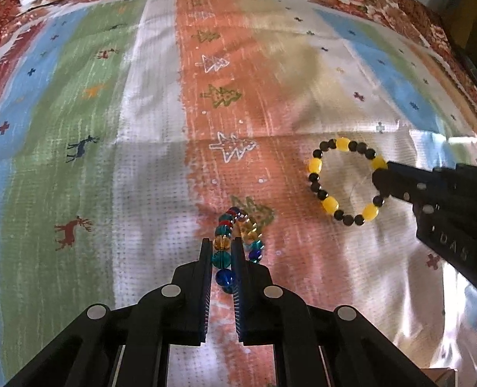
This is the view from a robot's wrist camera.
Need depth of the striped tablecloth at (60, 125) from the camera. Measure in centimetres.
18.7 centimetres
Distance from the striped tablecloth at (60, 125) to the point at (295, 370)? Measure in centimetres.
26.4 centimetres
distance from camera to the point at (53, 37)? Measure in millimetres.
256 millimetres
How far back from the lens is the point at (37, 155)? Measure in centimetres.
16.9 centimetres
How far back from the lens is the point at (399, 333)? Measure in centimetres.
15.5 centimetres
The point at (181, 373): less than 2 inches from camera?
no
